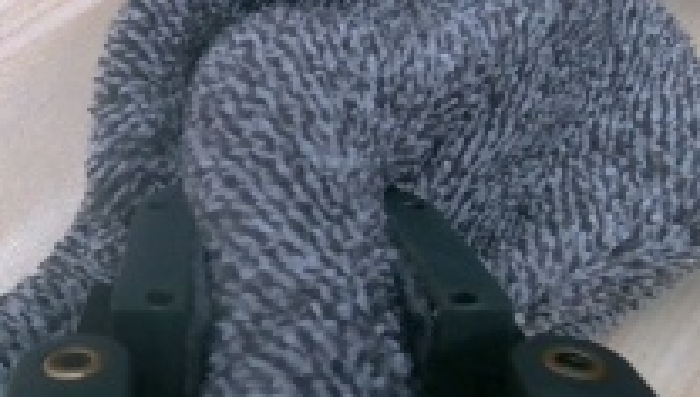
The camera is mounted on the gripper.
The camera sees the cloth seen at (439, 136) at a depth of 4 inches.
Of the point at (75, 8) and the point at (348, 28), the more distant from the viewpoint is the point at (75, 8).
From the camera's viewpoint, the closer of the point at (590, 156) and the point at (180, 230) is the point at (180, 230).
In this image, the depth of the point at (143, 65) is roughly 4 inches.
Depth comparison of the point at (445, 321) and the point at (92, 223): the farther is the point at (92, 223).
